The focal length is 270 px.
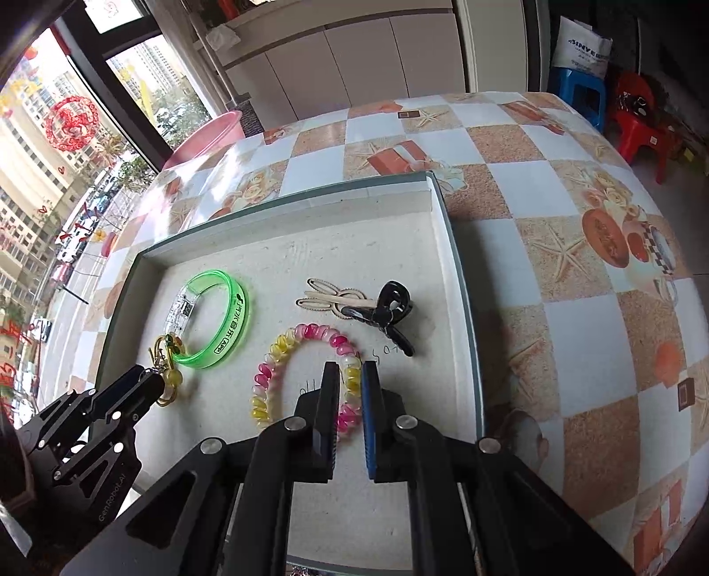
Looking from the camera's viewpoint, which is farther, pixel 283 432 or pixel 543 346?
pixel 543 346

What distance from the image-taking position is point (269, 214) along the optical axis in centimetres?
19.0

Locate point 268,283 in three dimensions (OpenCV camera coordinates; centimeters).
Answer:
(-5.6, -1.4, 18.8)

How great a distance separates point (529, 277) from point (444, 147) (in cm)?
14.9

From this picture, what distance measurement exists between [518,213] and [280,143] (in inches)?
11.35

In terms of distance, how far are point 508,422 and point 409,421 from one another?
7.3 centimetres

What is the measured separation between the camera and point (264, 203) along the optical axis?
0.19 metres

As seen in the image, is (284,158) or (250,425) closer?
(250,425)

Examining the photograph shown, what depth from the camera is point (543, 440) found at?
9.8 centimetres

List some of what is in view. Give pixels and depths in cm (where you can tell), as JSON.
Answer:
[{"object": "black clip", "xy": [390, 310], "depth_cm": 13.7}, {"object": "beaded bracelet", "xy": [306, 377]}]

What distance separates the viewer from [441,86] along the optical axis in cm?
94.4

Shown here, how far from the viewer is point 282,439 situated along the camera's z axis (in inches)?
2.74

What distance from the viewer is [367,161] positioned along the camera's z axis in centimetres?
22.9

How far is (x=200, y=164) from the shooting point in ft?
1.17

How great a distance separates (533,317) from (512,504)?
0.12 metres

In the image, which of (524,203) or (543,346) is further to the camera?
(524,203)

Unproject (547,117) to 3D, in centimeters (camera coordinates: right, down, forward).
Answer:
(23.7, -21.9, 19.9)

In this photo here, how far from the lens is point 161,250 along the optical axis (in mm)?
225
